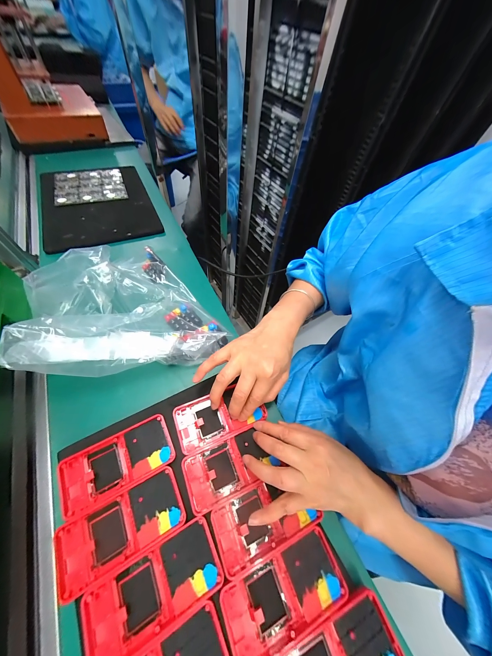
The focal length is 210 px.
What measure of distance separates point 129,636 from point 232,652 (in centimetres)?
9.7

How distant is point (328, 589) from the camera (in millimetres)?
222

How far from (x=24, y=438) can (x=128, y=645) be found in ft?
0.84

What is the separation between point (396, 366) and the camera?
22.2 centimetres

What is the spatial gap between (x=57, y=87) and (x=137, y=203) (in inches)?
30.28

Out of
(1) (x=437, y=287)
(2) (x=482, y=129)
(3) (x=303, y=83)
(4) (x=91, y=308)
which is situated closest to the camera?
(1) (x=437, y=287)

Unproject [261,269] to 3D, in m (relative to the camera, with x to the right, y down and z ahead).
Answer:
(0.053, -0.198, 0.721)

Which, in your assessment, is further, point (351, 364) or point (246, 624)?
point (351, 364)

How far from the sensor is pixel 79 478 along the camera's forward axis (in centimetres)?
25.3

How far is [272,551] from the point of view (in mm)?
231

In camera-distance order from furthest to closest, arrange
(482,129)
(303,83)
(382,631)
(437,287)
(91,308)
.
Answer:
(482,129), (303,83), (91,308), (382,631), (437,287)

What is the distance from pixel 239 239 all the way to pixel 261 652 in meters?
0.84

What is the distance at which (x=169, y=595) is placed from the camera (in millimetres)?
211

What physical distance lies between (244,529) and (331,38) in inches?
24.55

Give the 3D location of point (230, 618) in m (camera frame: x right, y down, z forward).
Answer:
(-0.015, 0.282, 0.207)

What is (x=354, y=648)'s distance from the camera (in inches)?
8.09

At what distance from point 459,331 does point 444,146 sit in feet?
2.71

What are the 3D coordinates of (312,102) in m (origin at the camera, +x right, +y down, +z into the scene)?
(0.106, -0.358, 0.338)

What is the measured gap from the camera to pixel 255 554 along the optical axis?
0.23m

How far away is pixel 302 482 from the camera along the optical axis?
228mm

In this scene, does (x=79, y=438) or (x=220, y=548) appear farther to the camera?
(x=79, y=438)

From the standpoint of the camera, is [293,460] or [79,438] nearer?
[293,460]

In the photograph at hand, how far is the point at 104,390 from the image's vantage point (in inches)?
12.37
